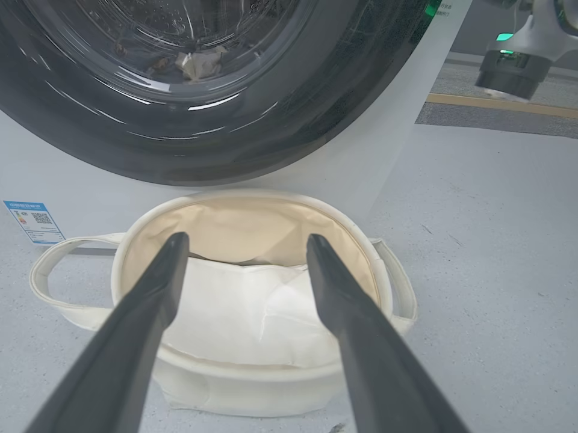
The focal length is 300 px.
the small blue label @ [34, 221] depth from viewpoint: 466 millimetres
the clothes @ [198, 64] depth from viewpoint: 364 millimetres
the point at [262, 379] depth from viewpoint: 256 millimetres
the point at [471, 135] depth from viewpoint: 1089 millimetres
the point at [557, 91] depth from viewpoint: 1192 millimetres
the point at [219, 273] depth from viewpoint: 469 millimetres
